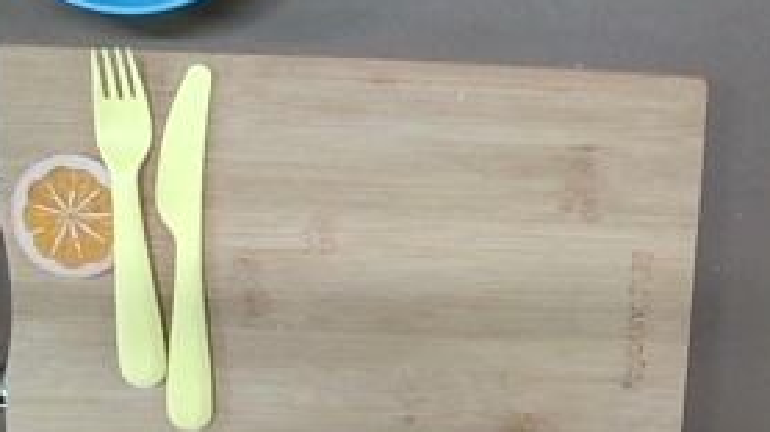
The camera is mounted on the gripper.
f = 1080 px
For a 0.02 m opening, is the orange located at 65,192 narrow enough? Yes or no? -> No
